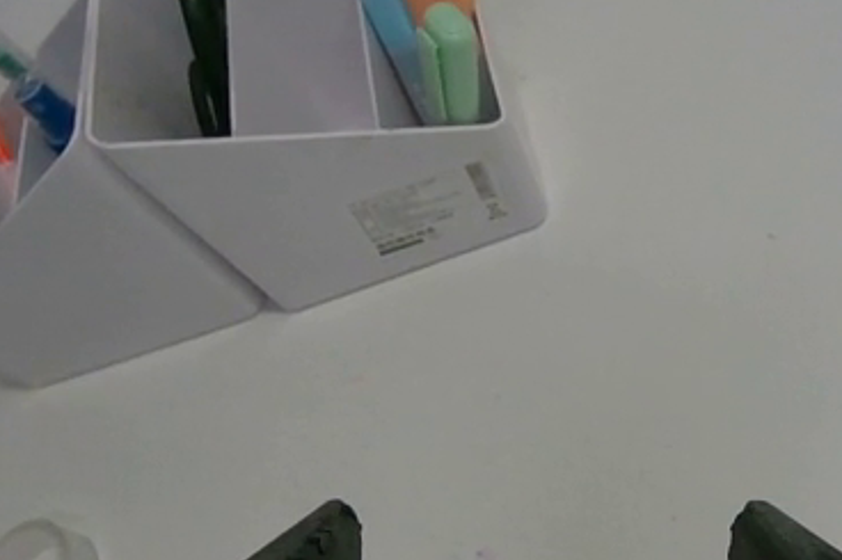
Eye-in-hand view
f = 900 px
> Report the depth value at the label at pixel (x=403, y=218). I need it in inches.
Roughly 15.7 in from the viewpoint.
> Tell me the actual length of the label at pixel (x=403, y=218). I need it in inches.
around 2.4 in
